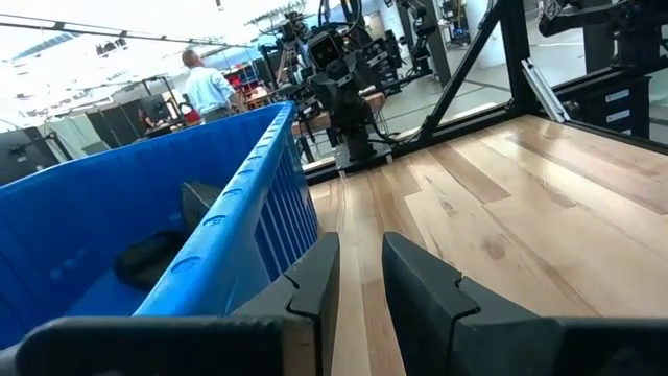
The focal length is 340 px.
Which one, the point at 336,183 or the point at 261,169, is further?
the point at 336,183

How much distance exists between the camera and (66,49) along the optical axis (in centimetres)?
460.3

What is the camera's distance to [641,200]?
0.356m

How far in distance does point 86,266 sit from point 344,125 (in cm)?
54.1

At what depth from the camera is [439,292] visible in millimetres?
66

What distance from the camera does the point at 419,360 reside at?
0.075 meters

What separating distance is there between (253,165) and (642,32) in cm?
82.1

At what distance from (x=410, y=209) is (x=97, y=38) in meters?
5.918

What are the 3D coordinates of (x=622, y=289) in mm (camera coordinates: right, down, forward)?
(230, 79, 269)

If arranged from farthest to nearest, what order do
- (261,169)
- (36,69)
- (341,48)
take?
1. (36,69)
2. (341,48)
3. (261,169)

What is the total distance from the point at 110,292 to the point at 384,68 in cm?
57.4

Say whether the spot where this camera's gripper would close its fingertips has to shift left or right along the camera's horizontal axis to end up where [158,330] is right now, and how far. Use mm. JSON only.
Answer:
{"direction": "left", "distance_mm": 28}

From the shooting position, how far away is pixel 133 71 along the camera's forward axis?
16.601ft

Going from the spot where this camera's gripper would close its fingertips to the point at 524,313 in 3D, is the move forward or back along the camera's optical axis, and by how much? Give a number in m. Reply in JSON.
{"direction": "back", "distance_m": 0.051}

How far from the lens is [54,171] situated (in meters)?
0.561

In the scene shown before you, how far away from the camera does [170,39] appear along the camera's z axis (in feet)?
16.499

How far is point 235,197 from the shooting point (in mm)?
186

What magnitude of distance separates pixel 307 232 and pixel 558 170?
35.7cm

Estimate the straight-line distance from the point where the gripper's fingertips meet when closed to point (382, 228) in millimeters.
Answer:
385

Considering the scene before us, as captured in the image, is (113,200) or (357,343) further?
(113,200)

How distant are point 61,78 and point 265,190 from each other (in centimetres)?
598.8

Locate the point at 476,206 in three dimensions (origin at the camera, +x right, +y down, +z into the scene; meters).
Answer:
(0.190, 0.021, 0.457)

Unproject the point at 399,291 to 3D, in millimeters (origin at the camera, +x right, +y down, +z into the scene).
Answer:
(16, 26, 87)

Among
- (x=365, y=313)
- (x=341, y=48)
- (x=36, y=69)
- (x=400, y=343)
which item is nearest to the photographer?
(x=400, y=343)

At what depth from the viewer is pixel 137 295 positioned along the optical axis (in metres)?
0.503

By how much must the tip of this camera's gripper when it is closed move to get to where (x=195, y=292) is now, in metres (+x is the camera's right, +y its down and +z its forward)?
(-0.056, 0.014, 0.000)
